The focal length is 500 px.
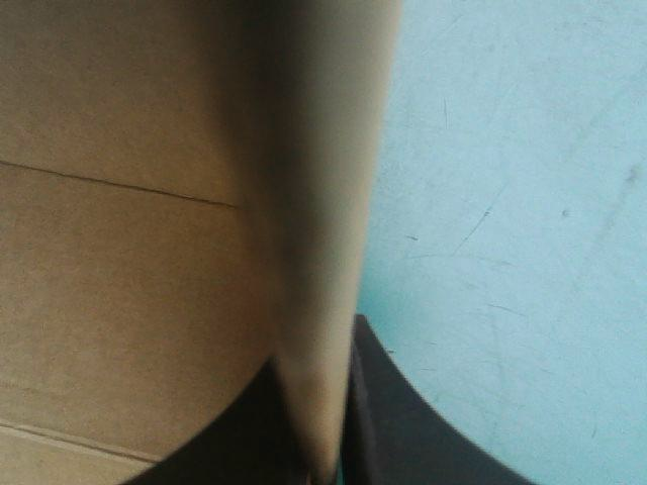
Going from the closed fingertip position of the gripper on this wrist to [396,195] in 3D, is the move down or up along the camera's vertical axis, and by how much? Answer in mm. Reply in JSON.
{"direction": "up", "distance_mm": 43}

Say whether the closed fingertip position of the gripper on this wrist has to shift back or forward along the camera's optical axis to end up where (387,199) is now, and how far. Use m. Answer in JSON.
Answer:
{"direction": "forward", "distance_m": 0.116}

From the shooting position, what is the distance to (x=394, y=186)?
239 millimetres

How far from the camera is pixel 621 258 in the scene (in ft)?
0.78

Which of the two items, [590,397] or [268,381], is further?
[590,397]

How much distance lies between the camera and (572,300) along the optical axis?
0.24 metres

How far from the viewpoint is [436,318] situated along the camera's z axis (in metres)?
0.24

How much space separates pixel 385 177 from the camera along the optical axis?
239 millimetres

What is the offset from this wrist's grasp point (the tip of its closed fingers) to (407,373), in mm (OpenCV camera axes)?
(39, 40, 113)

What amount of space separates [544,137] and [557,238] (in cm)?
4.9

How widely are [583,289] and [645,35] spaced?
12.6 cm

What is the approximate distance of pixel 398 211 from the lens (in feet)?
0.78

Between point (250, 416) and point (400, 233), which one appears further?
point (400, 233)

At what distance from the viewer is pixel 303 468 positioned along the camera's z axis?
6.6 cm

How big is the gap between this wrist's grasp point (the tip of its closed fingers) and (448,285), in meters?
0.13

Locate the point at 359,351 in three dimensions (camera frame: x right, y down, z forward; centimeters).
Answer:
(0.7, 2.6, 9.8)

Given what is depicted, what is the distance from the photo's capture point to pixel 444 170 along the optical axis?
239 millimetres

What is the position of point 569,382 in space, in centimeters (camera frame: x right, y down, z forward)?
(11.5, 7.6, 23.5)

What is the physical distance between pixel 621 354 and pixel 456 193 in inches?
4.21

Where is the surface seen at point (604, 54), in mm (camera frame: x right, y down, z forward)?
(135, -79, 242)

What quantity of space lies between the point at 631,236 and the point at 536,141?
63 millimetres

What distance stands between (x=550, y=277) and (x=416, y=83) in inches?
4.41

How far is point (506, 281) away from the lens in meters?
0.24

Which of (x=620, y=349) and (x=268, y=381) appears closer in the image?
(x=268, y=381)

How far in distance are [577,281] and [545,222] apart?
3.1cm
